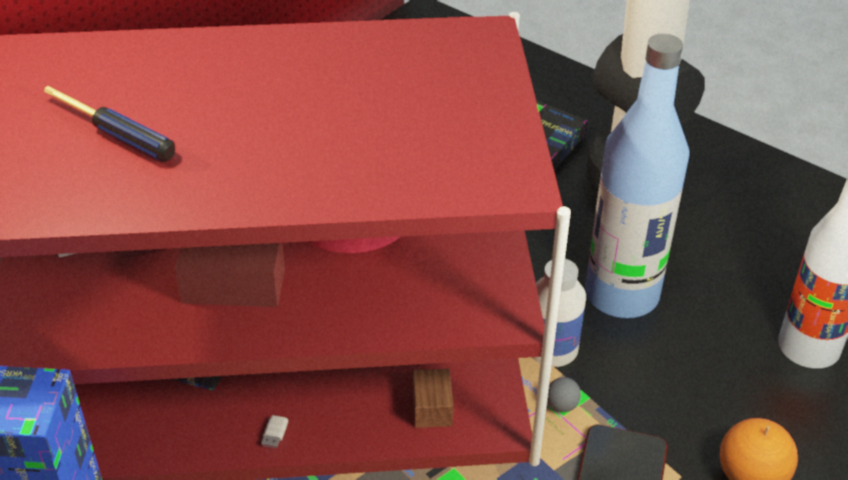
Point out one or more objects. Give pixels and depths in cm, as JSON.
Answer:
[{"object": "screwdriver", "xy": [124, 129], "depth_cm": 90.1}, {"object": "ball", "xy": [563, 394], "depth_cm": 108.9}]

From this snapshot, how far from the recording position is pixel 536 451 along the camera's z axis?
105.2cm

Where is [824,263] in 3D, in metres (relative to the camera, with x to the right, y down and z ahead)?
(0.357, 0.021, 1.069)

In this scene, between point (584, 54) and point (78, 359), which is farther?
point (584, 54)

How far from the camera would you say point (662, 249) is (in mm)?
1146

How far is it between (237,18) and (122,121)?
0.539m

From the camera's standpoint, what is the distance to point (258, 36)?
3.357 ft

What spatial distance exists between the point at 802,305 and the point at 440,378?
1.131ft

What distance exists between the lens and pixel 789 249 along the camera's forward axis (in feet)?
4.177

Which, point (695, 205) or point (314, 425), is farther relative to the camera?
point (695, 205)

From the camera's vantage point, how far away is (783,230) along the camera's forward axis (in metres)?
1.295

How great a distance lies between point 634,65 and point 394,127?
0.390 m

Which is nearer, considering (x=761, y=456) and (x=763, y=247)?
(x=761, y=456)

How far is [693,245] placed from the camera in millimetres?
1277

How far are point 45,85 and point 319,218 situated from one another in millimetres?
280

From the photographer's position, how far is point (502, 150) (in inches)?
35.98

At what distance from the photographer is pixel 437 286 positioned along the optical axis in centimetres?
100.6

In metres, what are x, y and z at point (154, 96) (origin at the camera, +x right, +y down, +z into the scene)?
(-0.216, -0.115, 0.960)
